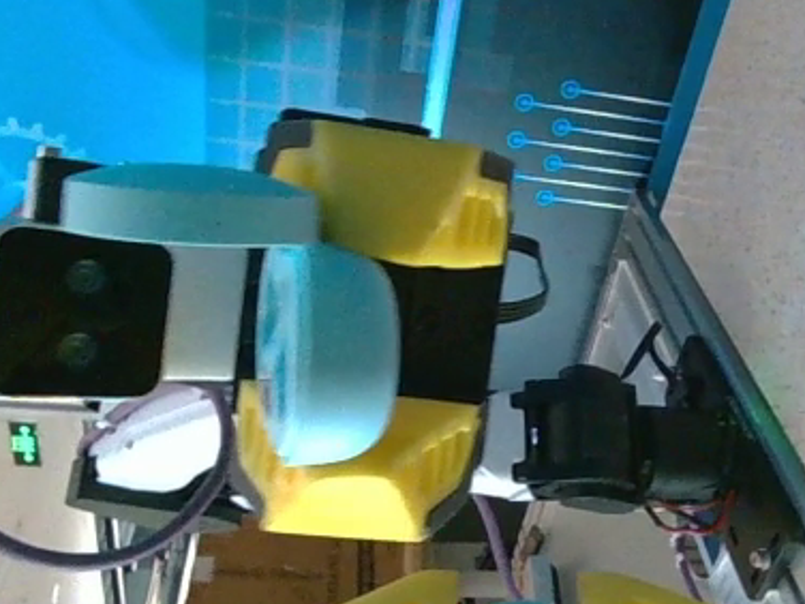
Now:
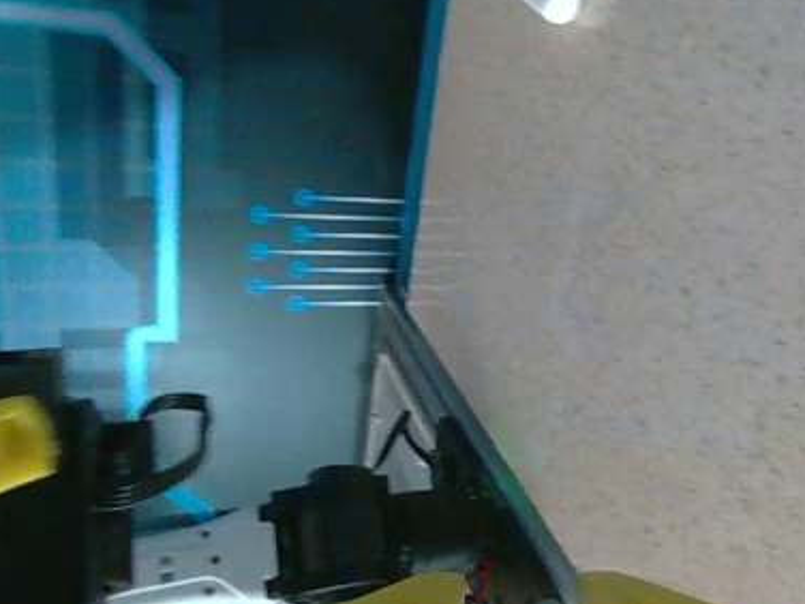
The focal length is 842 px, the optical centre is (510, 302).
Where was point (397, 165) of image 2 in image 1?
[669, 67]
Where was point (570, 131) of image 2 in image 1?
out of view
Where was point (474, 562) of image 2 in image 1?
[714, 489]
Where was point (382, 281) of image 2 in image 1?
[633, 185]
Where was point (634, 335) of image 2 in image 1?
out of view
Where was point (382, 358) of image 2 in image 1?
[620, 264]
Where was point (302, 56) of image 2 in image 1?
out of view
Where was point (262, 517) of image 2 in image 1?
[513, 404]
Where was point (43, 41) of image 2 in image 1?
out of view
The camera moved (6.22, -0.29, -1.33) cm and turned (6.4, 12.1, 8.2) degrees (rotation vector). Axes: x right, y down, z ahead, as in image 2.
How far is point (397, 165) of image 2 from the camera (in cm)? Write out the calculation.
Match in image 1: (669, 67)
Lens distortion: small
With the camera's turn undone = (669, 67) rotated by (-6.4, -12.1, -8.2) degrees = (461, 161)
Shift in x = 461 − 397 = 64 px
Pixels from centre = 461 − 510 = -49 px
Depth = (focal length × move right − pixels from centre × move ahead) ÷ shift = (842 × 6.22 − (-49) × (-1.33)) ÷ 64 = (5237.24 − 65.17) ÷ 64 = 5172.07 ÷ 64 = 80.8 cm
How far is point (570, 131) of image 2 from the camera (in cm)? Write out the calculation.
Match in image 1: out of view, so can't triangulate
Depth ≈ 48.9 cm
